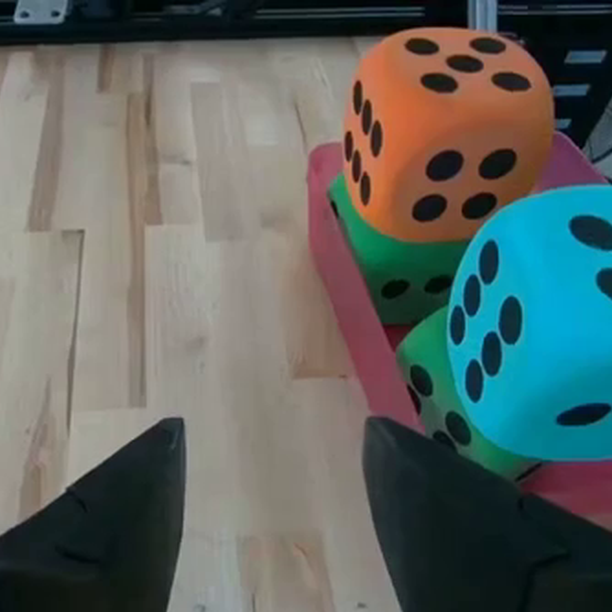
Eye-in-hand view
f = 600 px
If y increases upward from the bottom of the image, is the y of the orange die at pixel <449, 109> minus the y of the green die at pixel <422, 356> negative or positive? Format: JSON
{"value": "positive"}
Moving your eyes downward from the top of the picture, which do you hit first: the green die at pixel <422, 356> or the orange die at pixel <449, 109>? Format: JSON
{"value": "the orange die"}
